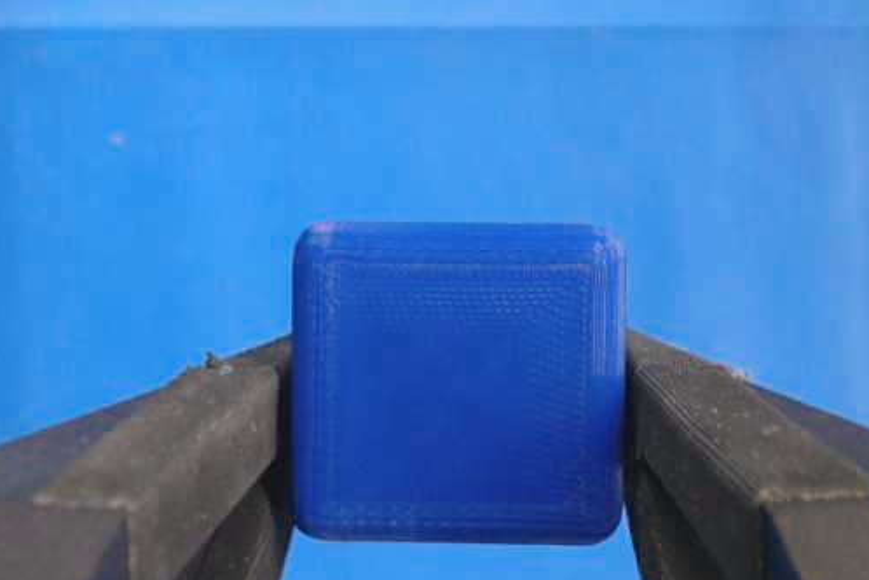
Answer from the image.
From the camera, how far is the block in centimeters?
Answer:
13.5 centimetres
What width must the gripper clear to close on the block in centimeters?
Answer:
4.0 centimetres
